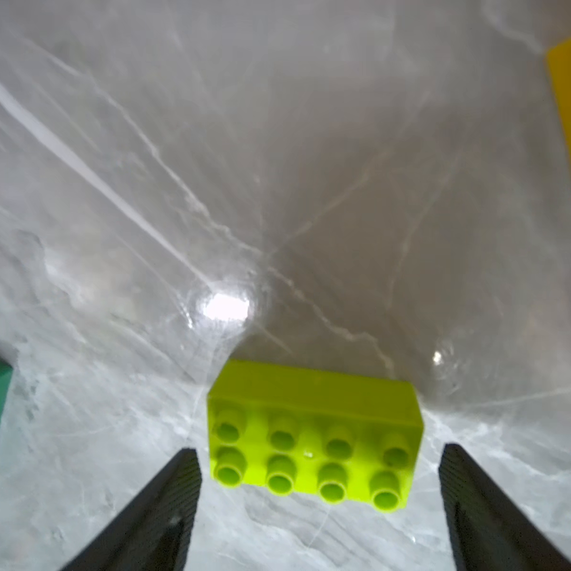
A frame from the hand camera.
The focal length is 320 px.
In the real world, the longest dimension of the yellow lego brick at 309,431 is about 62 mm.
From where the picture was taken, the yellow lego brick at 309,431 is about 94 mm away.
